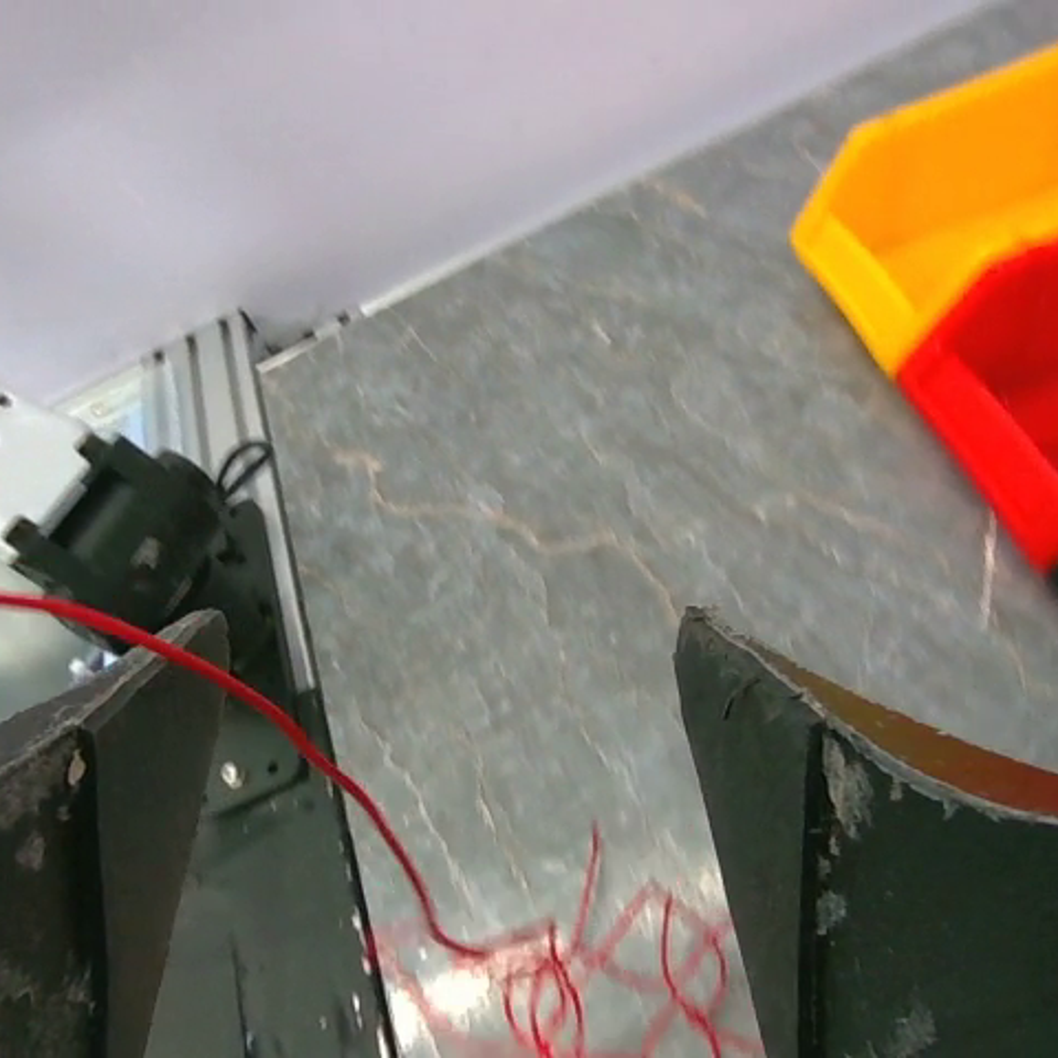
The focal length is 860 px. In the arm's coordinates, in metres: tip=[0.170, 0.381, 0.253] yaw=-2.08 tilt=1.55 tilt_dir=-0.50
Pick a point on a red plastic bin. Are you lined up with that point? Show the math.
Red plastic bin: at (1041, 380)
Where the gripper would land if lowered straight down: (656, 944)
Error right in the image ≈ 0.219 m
Error up in the image ≈ 0.224 m
Image right, in the arm's axes = (cos(yaw), sin(yaw)) = (cos(-2.08), sin(-2.08)) = (-0.487, -0.873)
Image up, in the arm's axes = (-sin(yaw), cos(yaw)) = (0.873, -0.487)
Move = error right * image right + error up * image up = 0.219 * (-0.487, -0.873) + 0.224 * (0.873, -0.487) = (0.089, -0.300) m
New position = tip + move = (0.170, 0.381) + (0.089, -0.300) = (0.259, 0.081) m
Distance to move = sqrt(0.089^2 + (-0.300)^2) = 0.313 m
Lined up (within 0.02 m)? 0.313 >= 0.02, so no
